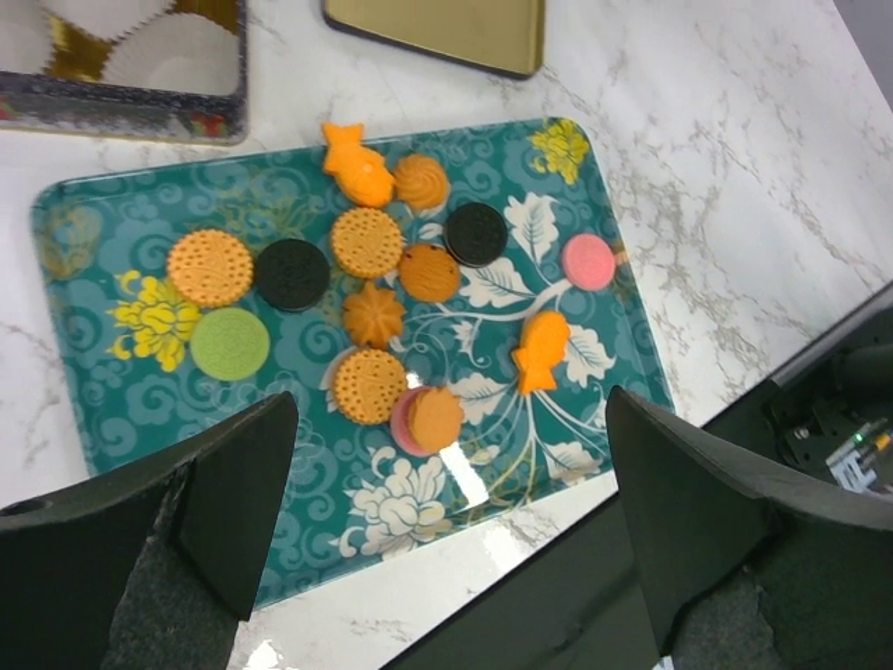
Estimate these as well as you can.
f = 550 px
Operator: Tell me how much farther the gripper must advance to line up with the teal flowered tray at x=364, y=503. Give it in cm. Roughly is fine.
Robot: 6
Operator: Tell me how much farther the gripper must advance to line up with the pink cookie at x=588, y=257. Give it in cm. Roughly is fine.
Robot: 23
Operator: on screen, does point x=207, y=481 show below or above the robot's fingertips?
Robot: below
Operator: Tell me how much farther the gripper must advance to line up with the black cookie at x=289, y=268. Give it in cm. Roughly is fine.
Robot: 17
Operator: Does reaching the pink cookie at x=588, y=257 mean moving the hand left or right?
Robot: right
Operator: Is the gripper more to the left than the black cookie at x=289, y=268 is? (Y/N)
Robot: N
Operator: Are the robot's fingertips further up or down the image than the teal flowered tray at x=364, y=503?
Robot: up
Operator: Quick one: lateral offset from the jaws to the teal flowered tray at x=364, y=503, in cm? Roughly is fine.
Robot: 5 left
